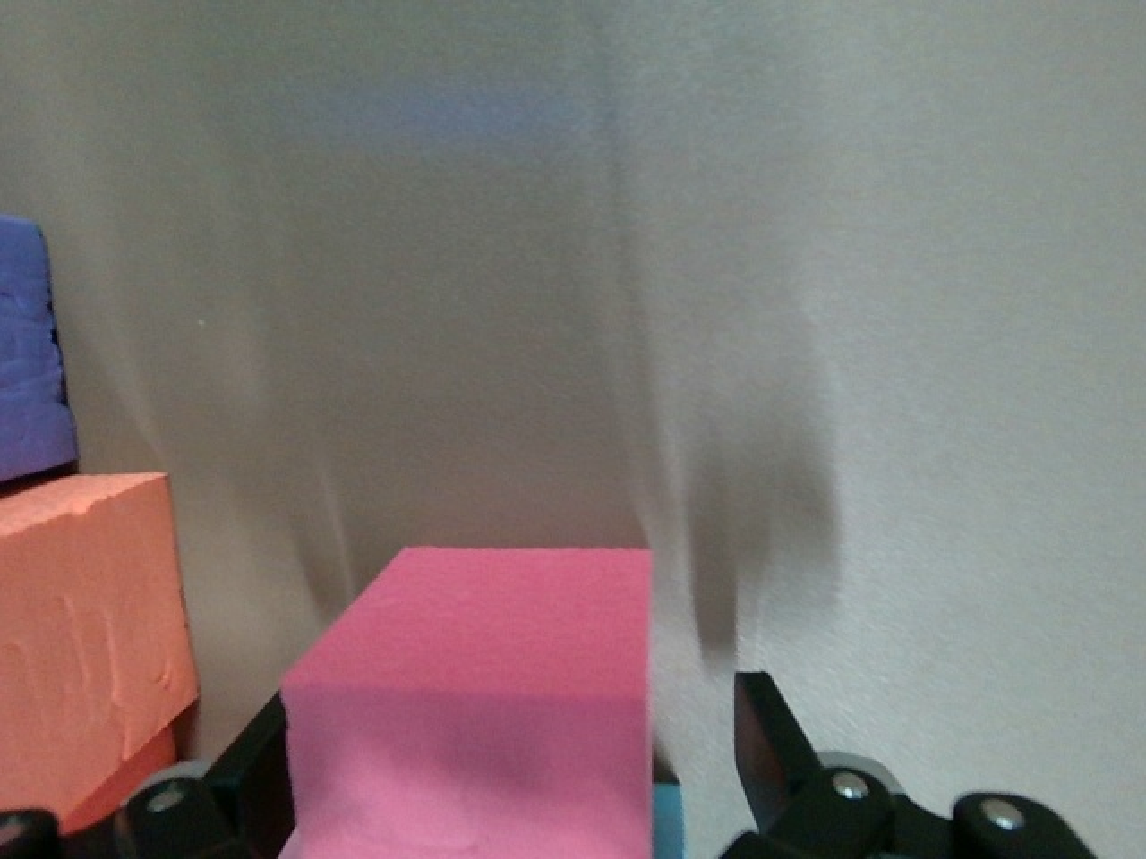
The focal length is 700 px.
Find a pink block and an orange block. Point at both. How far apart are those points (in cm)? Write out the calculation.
Pink block: at (468, 714), depth ≈ 10.9 cm
Orange block: at (97, 670), depth ≈ 15.0 cm
Difference across the image ≈ 8.8 cm
Depth difference = 15.0 - 10.9 = 4.1 cm
Straight-line distance = √(difference across the image² + depth difference²) = √(8.8² + 4.1²) = 9.7 cm
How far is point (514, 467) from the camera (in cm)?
16.3
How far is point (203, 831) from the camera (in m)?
0.095
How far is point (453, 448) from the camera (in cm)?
16.3
